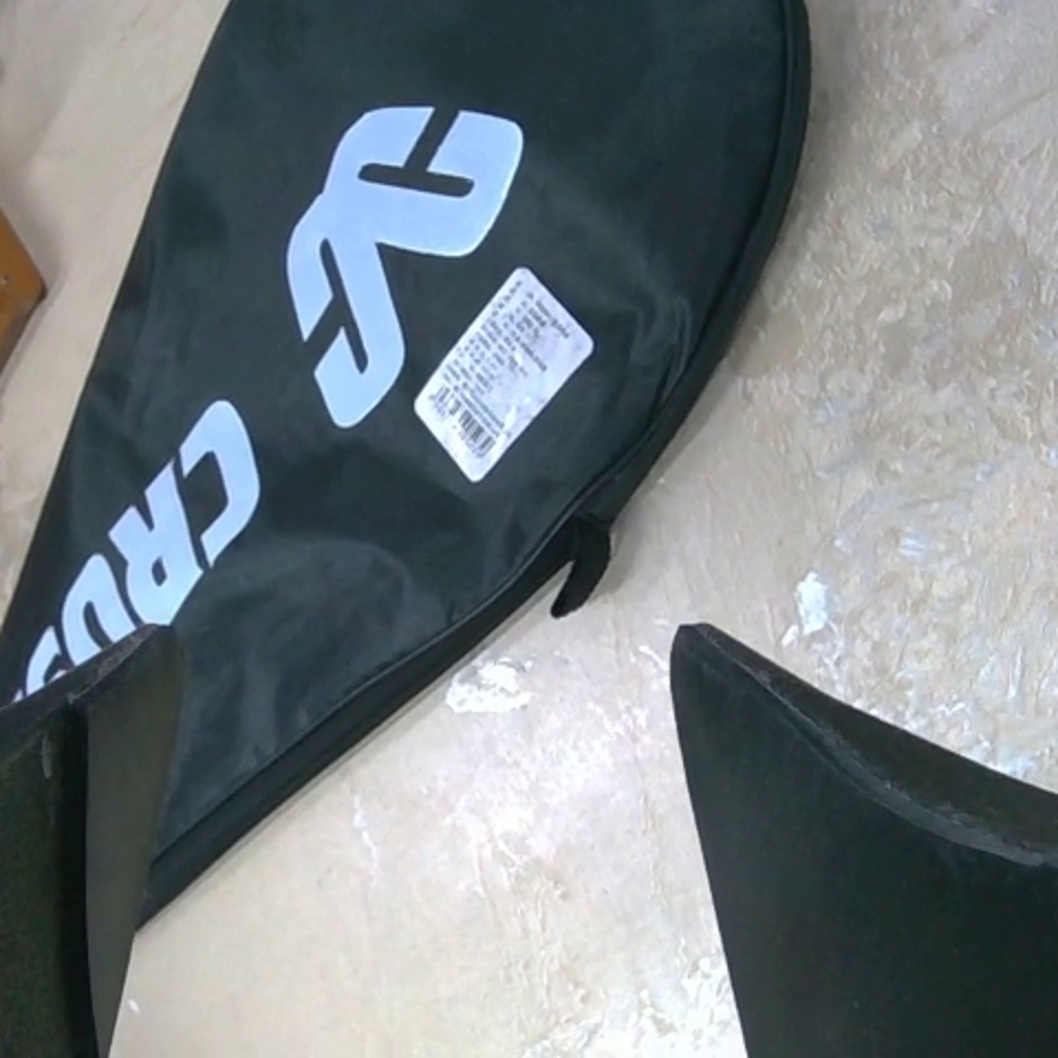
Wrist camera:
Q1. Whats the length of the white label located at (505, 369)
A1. Approximately 0.056 m

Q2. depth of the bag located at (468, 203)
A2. Approximately 0.282 m

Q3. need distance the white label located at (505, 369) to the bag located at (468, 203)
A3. Approximately 0.050 m

